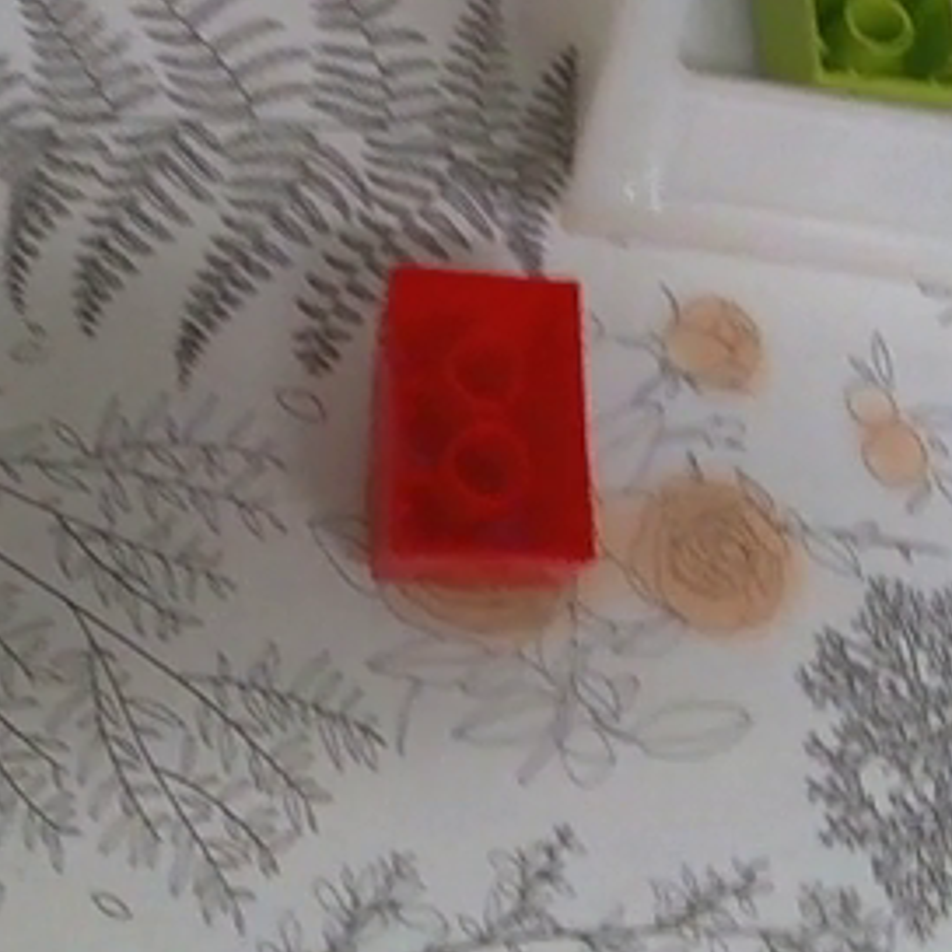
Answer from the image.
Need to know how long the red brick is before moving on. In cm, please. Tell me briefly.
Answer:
About 5.0 cm.
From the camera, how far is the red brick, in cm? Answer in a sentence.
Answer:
Its depth is about 21.5 cm.
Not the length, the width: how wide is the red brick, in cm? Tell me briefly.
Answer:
Around 3.4 cm, I'd say.
